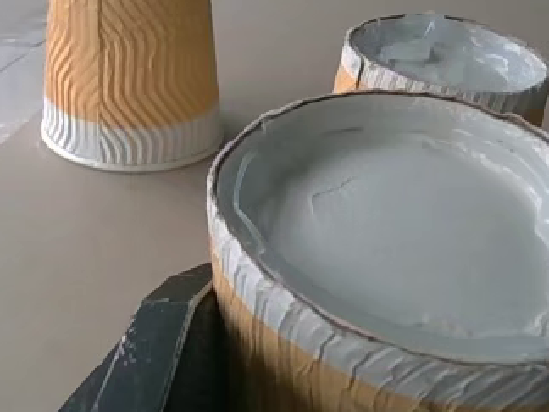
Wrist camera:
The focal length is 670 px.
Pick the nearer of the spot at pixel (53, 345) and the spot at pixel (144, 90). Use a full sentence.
Between the spot at pixel (53, 345) and the spot at pixel (144, 90), the lens is nearest to the spot at pixel (53, 345).

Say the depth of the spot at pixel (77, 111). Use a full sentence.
In camera coordinates, the spot at pixel (77, 111) has a depth of 25.1cm.

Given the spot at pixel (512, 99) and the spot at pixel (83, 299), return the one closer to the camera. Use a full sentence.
In the depth comparison of the spot at pixel (512, 99) and the spot at pixel (83, 299), the closer one is the spot at pixel (512, 99).

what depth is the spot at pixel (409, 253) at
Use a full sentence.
The camera is separated from the spot at pixel (409, 253) by 8.2cm.

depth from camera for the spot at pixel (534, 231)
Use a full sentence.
The distance from the camera to the spot at pixel (534, 231) comes out to 8.7cm.

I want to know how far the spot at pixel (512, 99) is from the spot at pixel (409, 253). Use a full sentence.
The real-world distance between the spot at pixel (512, 99) and the spot at pixel (409, 253) is approximately 8.1cm.

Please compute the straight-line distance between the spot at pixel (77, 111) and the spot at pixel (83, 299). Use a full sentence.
A string stretched from the spot at pixel (77, 111) to the spot at pixel (83, 299) would measure 8.4cm.

